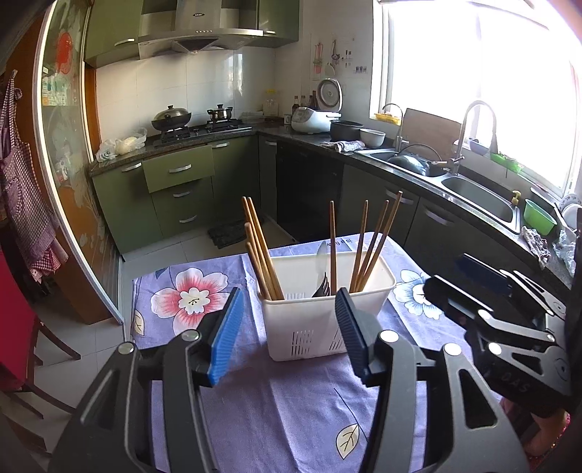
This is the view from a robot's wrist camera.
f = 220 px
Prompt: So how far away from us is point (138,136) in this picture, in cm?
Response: 131.0

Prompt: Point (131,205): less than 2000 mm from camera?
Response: Yes.

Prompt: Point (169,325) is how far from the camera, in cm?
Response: 32.8

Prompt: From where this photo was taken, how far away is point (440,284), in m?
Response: 0.118

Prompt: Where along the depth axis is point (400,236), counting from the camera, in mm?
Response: 827

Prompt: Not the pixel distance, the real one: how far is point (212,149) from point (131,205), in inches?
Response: 27.7

